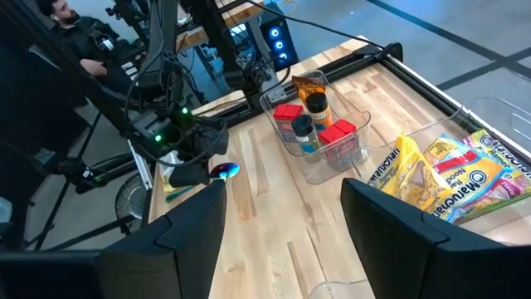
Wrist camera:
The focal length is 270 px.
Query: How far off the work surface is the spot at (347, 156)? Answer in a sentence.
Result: The spot at (347, 156) is 4.3 centimetres above the work surface.
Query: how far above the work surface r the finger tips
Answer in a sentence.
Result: To bring its tips level with the work surface, the hand must descend 37.9 centimetres.
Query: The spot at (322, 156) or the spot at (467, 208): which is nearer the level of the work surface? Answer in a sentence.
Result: Of the spot at (322, 156) and the spot at (467, 208), the spot at (467, 208) is lower.
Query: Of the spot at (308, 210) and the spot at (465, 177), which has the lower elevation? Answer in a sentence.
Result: Of the spot at (308, 210) and the spot at (465, 177), the spot at (308, 210) is lower.
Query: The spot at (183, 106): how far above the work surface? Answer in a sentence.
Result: The spot at (183, 106) is 22.6 centimetres above the work surface.
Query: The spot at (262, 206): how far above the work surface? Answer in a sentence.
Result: The spot at (262, 206) is 0.0 centimetres above the work surface.
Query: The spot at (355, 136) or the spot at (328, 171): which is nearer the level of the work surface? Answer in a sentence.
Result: Of the spot at (355, 136) and the spot at (328, 171), the spot at (328, 171) is lower.
